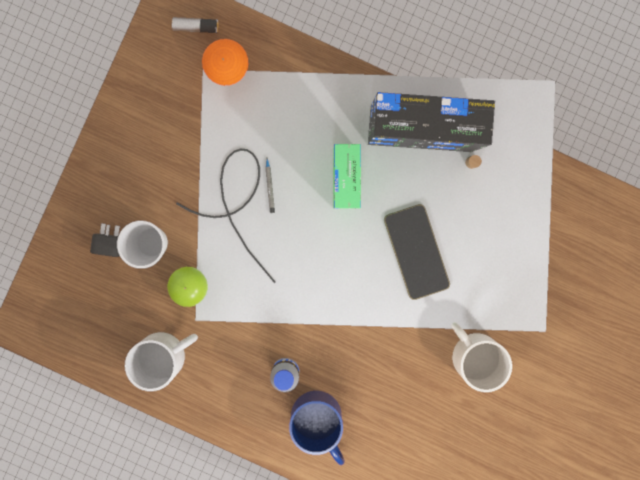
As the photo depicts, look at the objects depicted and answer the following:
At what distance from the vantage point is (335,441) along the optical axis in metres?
1.69

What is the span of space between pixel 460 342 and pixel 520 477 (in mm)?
239

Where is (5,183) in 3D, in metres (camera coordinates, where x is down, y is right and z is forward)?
(-0.122, -0.677, 2.410)

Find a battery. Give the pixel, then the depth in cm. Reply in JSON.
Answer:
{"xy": [195, 25], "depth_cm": 173.5}

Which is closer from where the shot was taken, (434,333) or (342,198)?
(342,198)

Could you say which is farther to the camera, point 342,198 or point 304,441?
point 304,441

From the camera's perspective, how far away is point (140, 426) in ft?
7.96

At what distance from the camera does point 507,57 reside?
240.2 centimetres

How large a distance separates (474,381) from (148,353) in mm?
514

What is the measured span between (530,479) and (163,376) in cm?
60.5

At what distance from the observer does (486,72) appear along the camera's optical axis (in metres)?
2.40

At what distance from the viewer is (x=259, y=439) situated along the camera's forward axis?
1.77m

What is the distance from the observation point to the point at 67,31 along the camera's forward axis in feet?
7.88

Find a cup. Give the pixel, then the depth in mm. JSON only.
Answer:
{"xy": [141, 244], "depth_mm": 1762}

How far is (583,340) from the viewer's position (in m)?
1.77

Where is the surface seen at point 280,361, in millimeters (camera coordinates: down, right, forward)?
(189, -61, 1736)

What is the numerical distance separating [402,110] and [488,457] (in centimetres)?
59.2

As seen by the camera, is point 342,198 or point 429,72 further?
point 429,72

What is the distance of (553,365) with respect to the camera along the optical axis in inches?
69.75
